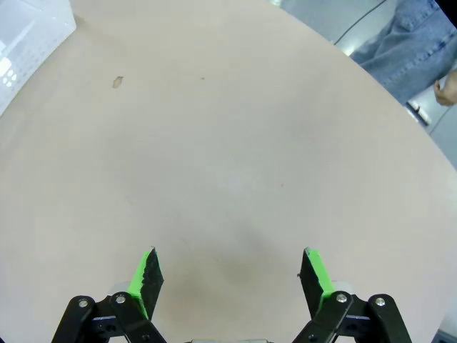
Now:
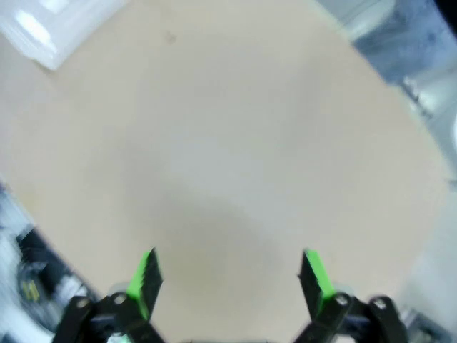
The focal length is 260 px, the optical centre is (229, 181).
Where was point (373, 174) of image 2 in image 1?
[402, 227]
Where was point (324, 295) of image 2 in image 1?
on the gripper
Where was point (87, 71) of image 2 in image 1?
[18, 138]
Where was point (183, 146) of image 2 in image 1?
[142, 235]
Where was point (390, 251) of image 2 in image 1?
[425, 312]
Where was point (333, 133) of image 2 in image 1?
[348, 185]
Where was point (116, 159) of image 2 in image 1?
[59, 256]
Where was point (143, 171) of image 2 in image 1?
[94, 271]
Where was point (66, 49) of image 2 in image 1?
out of view
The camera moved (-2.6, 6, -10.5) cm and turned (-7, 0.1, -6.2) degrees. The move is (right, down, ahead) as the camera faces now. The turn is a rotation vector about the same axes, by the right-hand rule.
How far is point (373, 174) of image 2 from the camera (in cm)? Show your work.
Match in image 1: (402, 227)
Lens distortion: too large to triangulate
Depth by eye ≈ 39.3 cm
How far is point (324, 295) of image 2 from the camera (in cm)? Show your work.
Match in image 1: it moves with the camera, so can't triangulate
Depth by eye ≈ 9.3 cm
